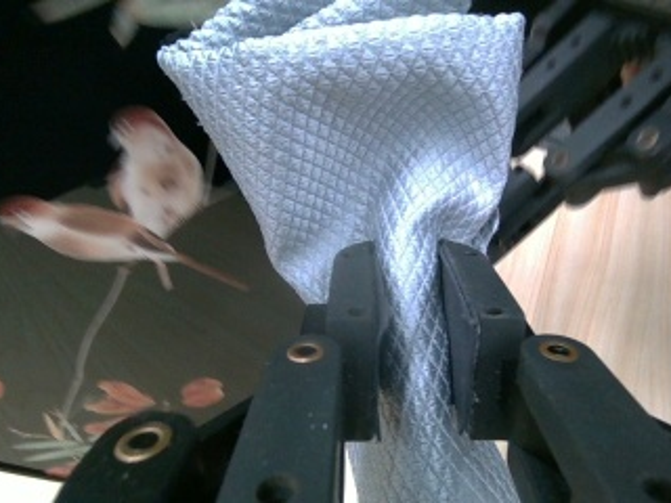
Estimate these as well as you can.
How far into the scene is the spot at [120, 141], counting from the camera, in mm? 104
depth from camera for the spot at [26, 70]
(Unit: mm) 93
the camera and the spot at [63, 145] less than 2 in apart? No.
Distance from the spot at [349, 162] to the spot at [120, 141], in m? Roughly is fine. 0.05
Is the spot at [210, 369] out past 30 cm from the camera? No.
